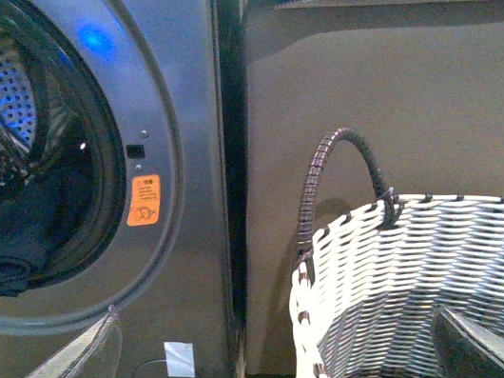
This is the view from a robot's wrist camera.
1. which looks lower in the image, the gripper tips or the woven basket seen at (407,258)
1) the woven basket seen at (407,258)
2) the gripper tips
2
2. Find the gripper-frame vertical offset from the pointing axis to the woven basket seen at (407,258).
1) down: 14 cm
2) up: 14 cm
1
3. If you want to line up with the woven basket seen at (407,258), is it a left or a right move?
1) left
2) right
2
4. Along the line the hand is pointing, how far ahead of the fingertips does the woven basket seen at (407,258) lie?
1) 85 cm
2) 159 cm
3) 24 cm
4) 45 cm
3
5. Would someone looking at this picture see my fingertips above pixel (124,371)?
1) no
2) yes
2
